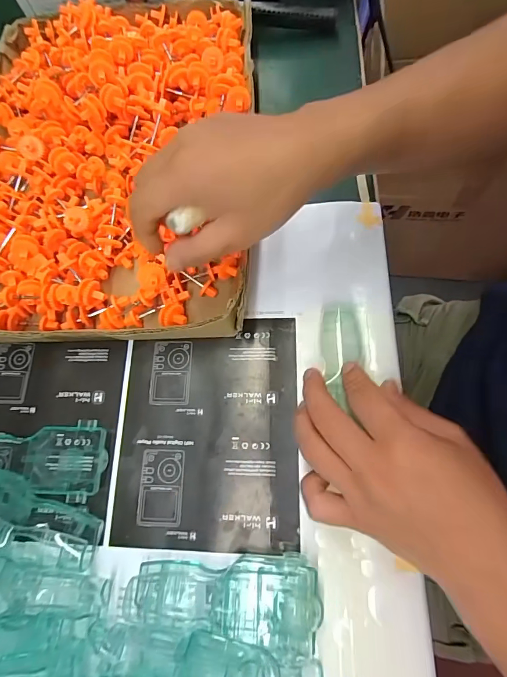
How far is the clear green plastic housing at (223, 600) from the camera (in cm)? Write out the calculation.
Opposite edges: (138, 570), (323, 616)
Real size ≈ 12.8 cm
Apparent size = √((323 − 138)² + (616 − 570)²) = 191 px
Focal length ≈ 370 px
Depth = focal length × real size ÷ apparent size = 370 × 12.8 ÷ 191 = 24.8 cm
